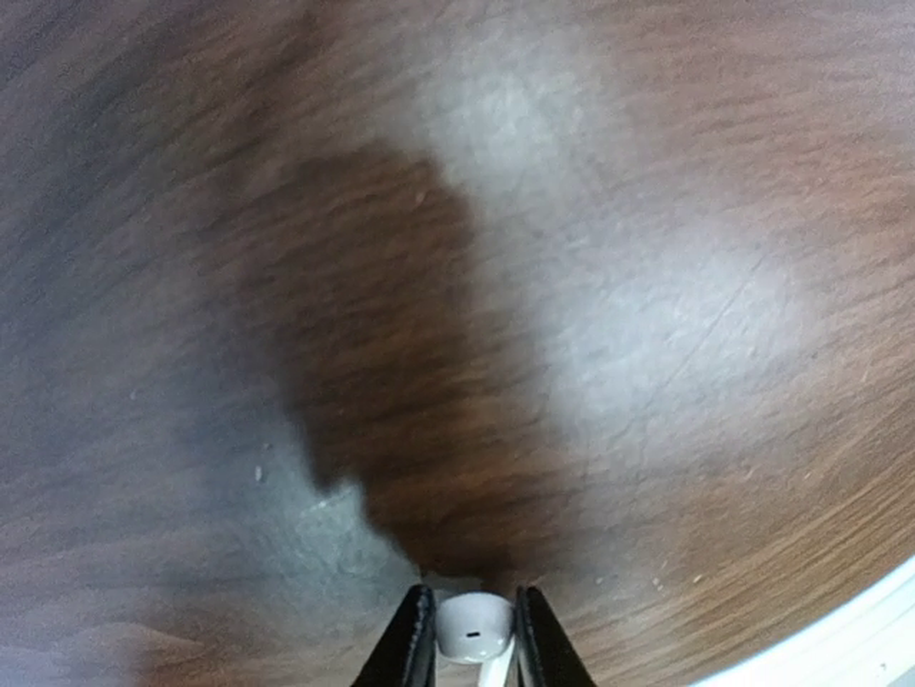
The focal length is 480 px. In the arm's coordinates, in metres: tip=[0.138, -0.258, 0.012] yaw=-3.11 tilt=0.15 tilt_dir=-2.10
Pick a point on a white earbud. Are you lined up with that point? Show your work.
White earbud: at (475, 623)
Spot straight below the gripper: (475, 607)
Offset right in the picture ≈ -0.001 m
Offset up in the picture ≈ 0.003 m
Picture right, in the arm's axes = (cos(yaw), sin(yaw)) = (cos(-3.11), sin(-3.11)) = (-1.000, -0.032)
Picture up, in the arm's axes = (-sin(yaw), cos(yaw)) = (0.032, -1.000)
Move = offset right × picture right + offset up × picture up = -0.001 × (-1.000, -0.032) + 0.003 × (0.032, -1.000) = (0.001, -0.003) m
Target = tip + move = (0.138, -0.258) + (0.001, -0.003) = (0.139, -0.261) m
Distance to move = √(0.001² + (-0.003)²) = 0.003 m
Lined up (within 0.02 m)? 0.003 < 0.02, so yes
